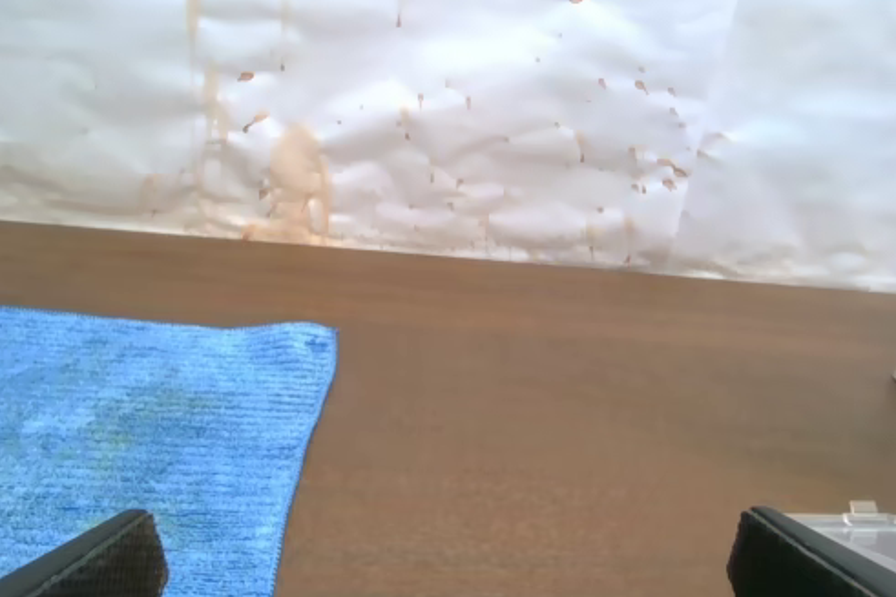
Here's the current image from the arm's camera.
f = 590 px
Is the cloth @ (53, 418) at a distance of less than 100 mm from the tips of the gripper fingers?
no
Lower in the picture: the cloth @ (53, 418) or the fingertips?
the fingertips
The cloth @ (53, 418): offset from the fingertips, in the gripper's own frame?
left: 243 mm, then down: 132 mm, then forward: 206 mm
